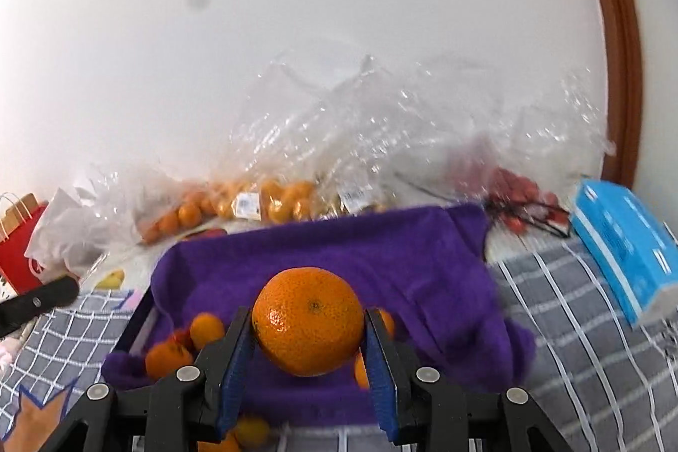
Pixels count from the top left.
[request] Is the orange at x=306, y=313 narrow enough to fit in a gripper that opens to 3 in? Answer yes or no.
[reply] Yes
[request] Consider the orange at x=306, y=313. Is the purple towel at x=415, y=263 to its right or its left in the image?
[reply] Right
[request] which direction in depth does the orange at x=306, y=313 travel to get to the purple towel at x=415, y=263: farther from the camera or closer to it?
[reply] Farther
